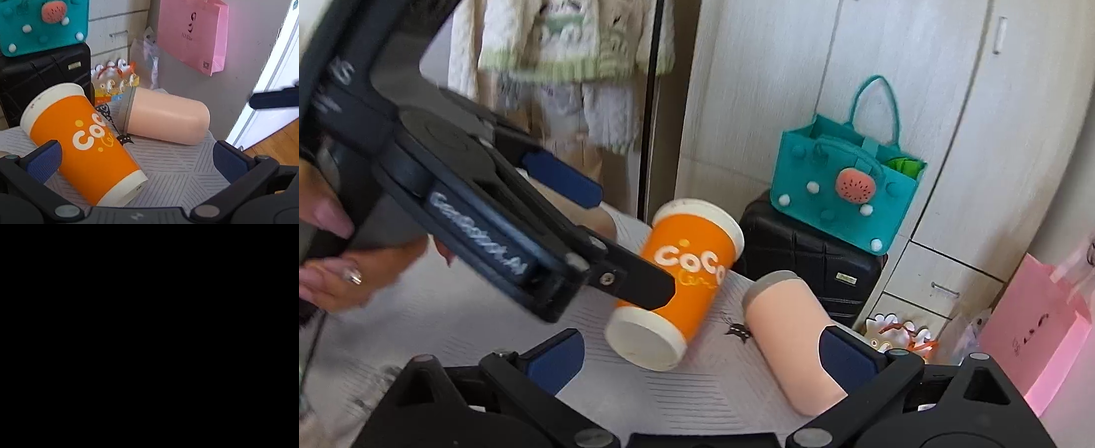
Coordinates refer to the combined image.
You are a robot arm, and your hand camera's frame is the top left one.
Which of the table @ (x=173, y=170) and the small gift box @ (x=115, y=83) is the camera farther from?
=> small gift box
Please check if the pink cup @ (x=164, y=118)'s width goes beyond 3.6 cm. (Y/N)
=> Y
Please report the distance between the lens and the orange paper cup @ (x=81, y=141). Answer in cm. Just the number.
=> 21.9
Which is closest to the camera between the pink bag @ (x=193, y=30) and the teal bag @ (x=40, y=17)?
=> teal bag
